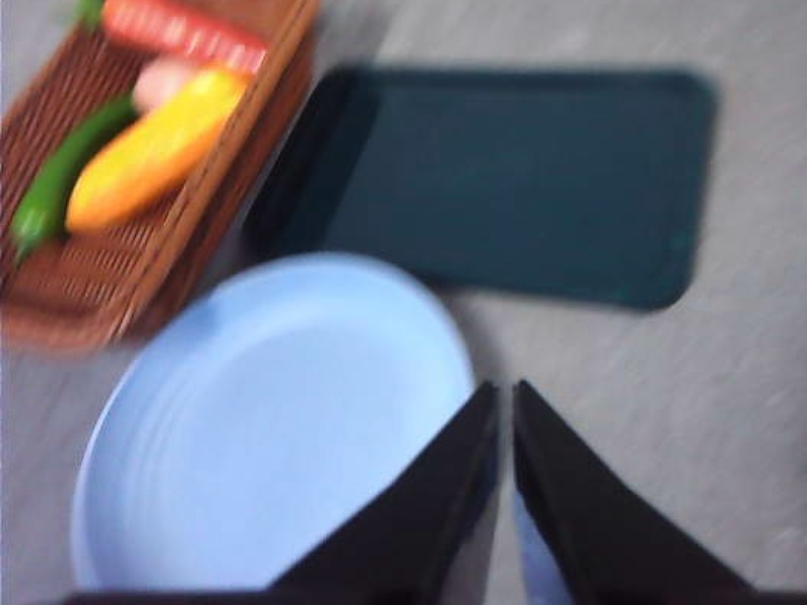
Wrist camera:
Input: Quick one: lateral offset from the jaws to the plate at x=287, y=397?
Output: left 4.4 inches
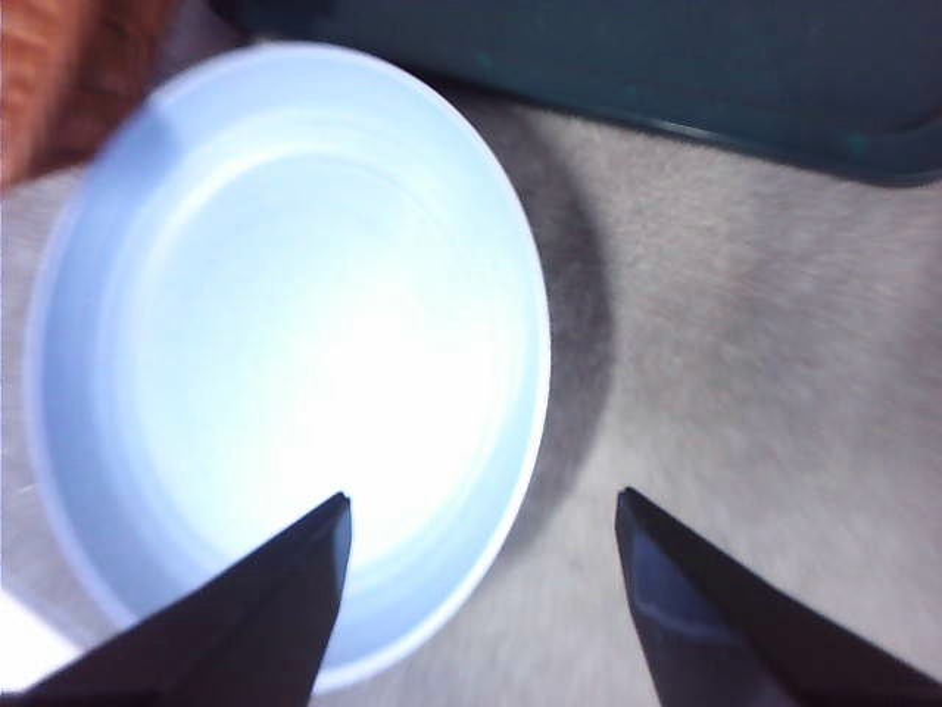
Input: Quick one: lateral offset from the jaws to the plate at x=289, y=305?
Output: left 2.7 inches
